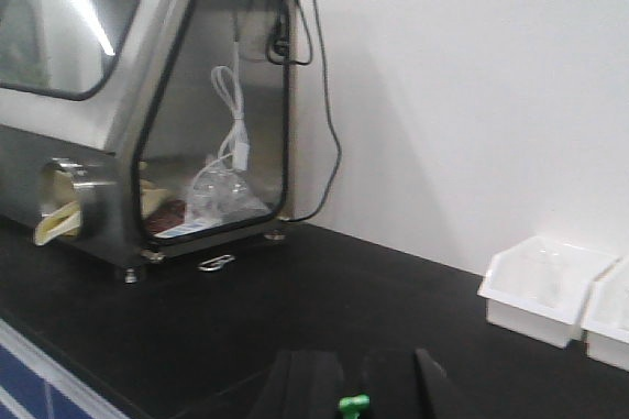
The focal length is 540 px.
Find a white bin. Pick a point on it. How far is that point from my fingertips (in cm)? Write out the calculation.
Where the fingertips would meet: at (350, 381), depth: about 12.0 cm
White bin: at (536, 285), depth: about 97.4 cm
Forward = object depth - fingertip depth = 97.4 - 12.0 = 85.4 cm
Right of the fingertips: about 33.1 cm
Down from the fingertips: about 4.0 cm
Straight-line distance = sqrt(forward^2 + right^2 + down^2) = sqrt(85.4^2 + 33.1^2 + 4.0^2) = 91.7 cm
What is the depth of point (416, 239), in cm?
123.0
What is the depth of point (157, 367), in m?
0.717
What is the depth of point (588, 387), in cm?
75.2
